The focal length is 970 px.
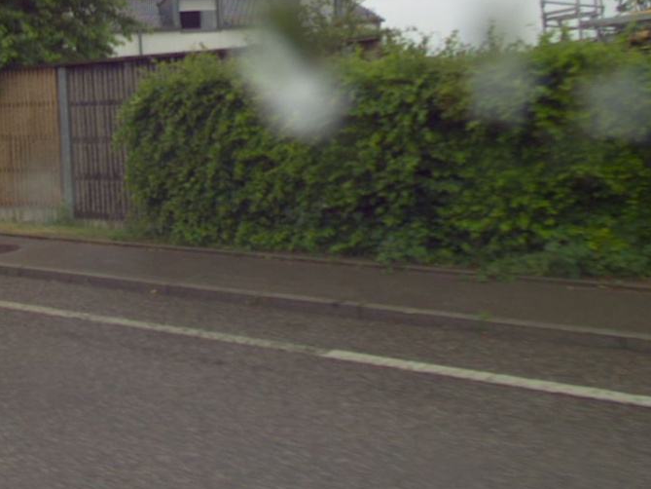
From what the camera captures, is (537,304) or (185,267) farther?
(185,267)

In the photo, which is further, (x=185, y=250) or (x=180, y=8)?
(x=180, y=8)

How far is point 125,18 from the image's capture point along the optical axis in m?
17.6

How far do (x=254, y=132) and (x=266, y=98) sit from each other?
40 centimetres

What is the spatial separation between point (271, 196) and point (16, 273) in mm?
2963

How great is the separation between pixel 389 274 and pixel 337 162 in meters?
1.42

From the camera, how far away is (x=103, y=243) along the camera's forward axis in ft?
39.2

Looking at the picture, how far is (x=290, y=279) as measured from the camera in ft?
35.5

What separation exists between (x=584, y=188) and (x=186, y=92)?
4.45 m

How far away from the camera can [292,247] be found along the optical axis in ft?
35.7

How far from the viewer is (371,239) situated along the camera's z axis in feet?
34.5

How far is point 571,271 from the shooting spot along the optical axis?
934 cm

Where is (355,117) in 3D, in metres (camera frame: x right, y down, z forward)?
(0.29, -1.28, 10.27)

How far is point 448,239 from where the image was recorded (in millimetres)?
10176

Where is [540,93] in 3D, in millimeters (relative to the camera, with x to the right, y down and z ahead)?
(1935, -1376, 9398)

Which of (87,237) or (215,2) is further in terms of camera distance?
(215,2)

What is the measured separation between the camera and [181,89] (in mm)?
11355

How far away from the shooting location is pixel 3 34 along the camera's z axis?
15629mm

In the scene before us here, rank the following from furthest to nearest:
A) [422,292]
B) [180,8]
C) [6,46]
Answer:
[180,8], [6,46], [422,292]

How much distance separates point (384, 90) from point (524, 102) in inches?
61.7

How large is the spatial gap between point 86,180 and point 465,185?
22.7ft

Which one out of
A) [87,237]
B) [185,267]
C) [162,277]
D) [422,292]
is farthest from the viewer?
[87,237]

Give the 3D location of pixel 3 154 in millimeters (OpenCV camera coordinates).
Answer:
(-5392, -1421, 15664)
